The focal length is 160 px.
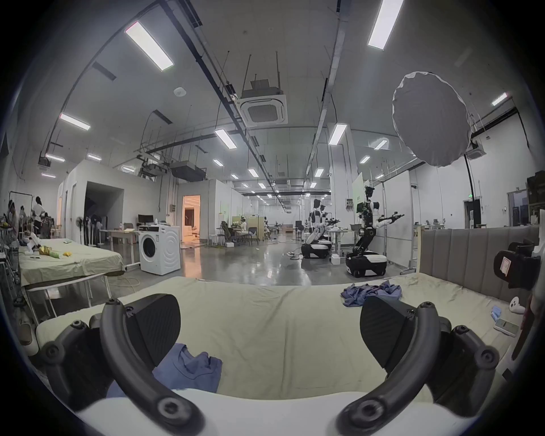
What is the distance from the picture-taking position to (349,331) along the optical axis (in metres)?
0.460

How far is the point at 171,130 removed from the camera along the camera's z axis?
578.5 centimetres

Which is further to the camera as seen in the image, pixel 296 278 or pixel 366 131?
pixel 366 131

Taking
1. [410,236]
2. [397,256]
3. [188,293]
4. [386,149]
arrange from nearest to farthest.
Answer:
[188,293] < [410,236] < [397,256] < [386,149]

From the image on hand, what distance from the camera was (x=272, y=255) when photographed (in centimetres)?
465.0

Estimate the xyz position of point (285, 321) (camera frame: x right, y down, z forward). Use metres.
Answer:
(0.053, 0.427, 0.582)

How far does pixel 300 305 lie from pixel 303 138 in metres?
7.854

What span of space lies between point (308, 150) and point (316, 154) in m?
0.581

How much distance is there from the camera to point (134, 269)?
2.195 metres

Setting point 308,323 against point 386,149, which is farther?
point 386,149

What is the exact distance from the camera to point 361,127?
5.878 metres

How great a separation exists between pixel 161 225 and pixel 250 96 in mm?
2985

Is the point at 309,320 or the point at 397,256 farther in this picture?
the point at 397,256

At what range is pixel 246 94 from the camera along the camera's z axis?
105.19 inches

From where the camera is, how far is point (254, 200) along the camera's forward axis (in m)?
8.279

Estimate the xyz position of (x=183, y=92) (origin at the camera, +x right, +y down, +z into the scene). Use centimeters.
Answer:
(-166.2, -237.1, 209.0)

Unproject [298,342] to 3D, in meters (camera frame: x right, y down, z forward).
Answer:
(0.088, 0.420, 0.437)

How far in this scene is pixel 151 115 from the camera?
4.379m

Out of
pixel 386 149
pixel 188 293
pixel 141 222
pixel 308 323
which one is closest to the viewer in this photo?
pixel 308 323

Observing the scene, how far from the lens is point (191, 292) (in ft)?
2.699

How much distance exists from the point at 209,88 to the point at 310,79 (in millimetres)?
3226

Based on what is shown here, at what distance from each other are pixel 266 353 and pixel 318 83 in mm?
5973

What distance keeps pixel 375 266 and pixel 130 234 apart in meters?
4.428
